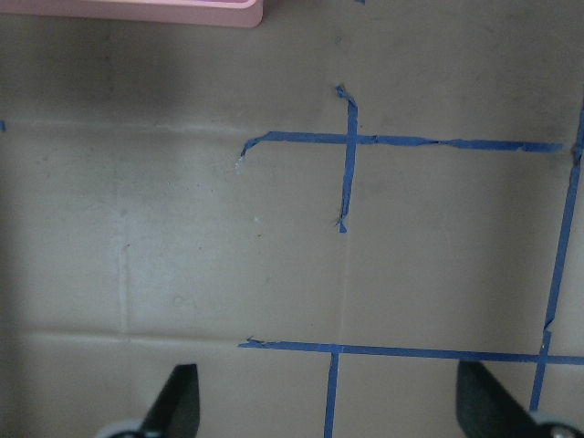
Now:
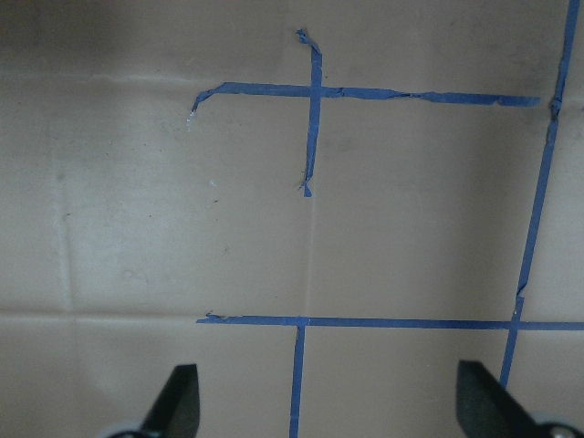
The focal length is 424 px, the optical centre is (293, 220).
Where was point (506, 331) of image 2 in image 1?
[534, 364]
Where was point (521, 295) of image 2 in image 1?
[548, 329]
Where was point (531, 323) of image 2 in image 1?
[559, 357]
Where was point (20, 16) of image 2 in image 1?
[97, 76]
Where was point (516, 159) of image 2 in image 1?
[540, 200]
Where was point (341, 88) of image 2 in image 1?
[375, 136]
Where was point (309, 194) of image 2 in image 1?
[344, 231]
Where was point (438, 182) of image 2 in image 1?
[465, 221]
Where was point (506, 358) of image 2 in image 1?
[534, 391]
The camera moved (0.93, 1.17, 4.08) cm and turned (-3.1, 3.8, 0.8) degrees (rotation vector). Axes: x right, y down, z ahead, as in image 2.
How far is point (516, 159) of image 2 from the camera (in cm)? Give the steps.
Match in image 1: (540, 200)
Lens distortion: small
With the camera's turn undone = (540, 200) rotated by (3.1, -3.8, -0.8) degrees = (504, 175)
Shift in y = 175 - 159 = 16 px
Pixels from centre = 175 - 220 = -45 px
Depth = (focal length · move down - pixels from centre · move ahead) / shift = (424 · 1.17 - (-45) · 4.08) / 16 = (496.08 - (-183.6)) / 16 = 679.68 / 16 = 42.5 cm
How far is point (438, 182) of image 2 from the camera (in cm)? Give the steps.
Match in image 1: (465, 221)
Lens distortion: small
With the camera's turn undone = (465, 221) rotated by (3.1, -3.8, -0.8) degrees = (433, 196)
Shift in y = 196 - 182 = 14 px
Pixels from centre = 196 - 220 = -24 px
Depth = (focal length · move down - pixels from centre · move ahead) / shift = (424 · 1.17 - (-24) · 4.08) / 14 = (496.08 - (-97.92)) / 14 = 594 / 14 = 42.4 cm
